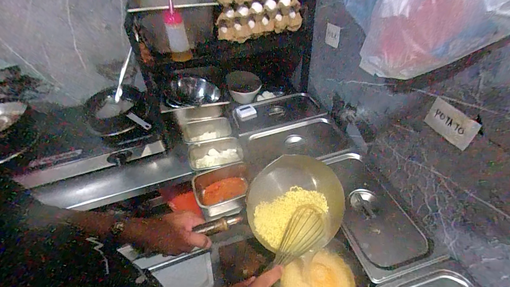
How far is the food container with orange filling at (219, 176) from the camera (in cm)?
76.7
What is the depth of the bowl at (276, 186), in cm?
55.9
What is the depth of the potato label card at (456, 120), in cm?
42.6
